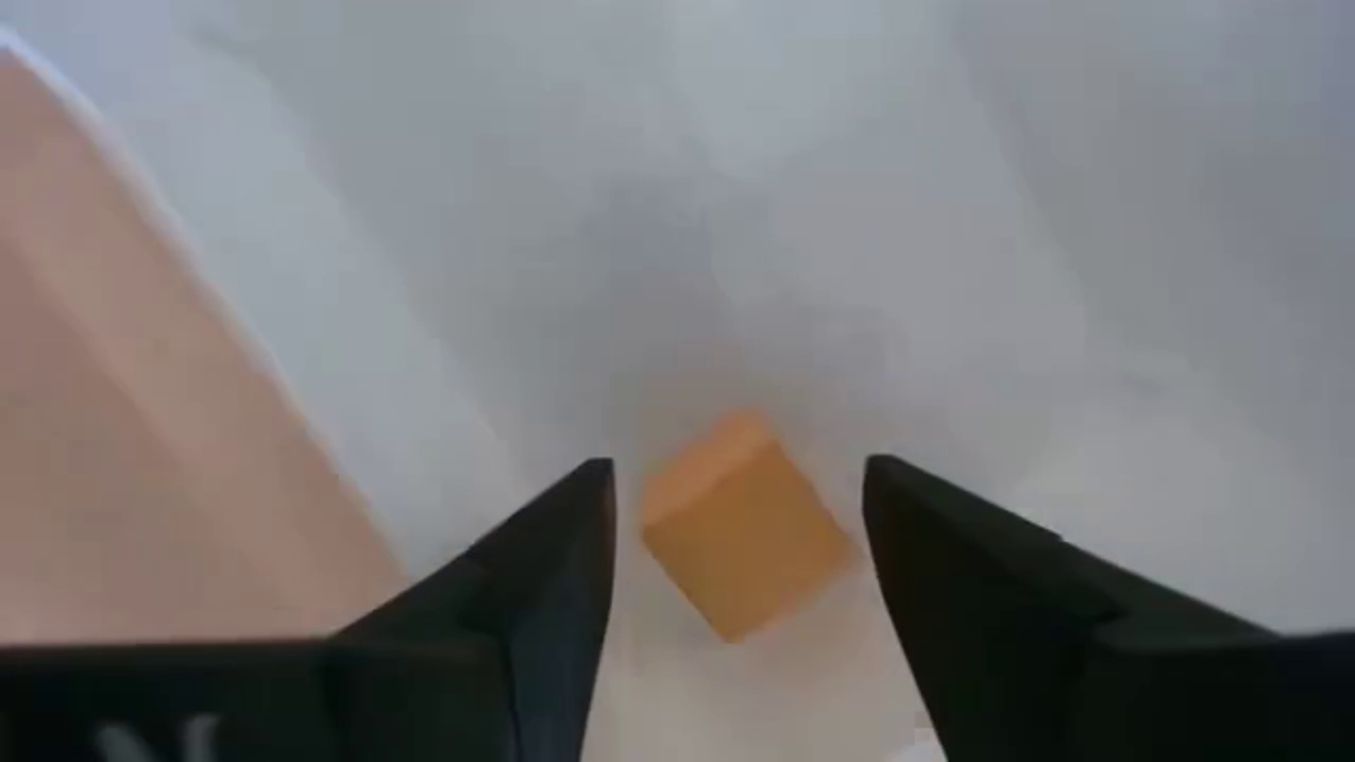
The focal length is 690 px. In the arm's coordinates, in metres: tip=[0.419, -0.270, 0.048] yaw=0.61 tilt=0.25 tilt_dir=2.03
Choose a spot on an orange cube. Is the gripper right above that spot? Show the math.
Orange cube: at (739, 553)
Where the gripper would land: (729, 469)
Error right in the image: about 0.002 m
Error up in the image: about -0.016 m
Image right, in the arm's axes = (cos(yaw), sin(yaw)) = (cos(0.61), sin(0.61)) = (0.820, 0.573)
Image up, in the arm's axes = (-sin(yaw), cos(yaw)) = (-0.573, 0.820)
Move = error right * image right + error up * image up = 0.002 * (0.820, 0.573) + (-0.016) * (-0.573, 0.820) = (0.011, -0.012) m
Goal = tip + move = (0.419, -0.270) + (0.011, -0.012) = (0.430, -0.282) m
Distance to move = sqrt(0.011^2 + (-0.012)^2) = 0.016 m
Lined up (within 0.02 m)? 0.016 < 0.02, so yes
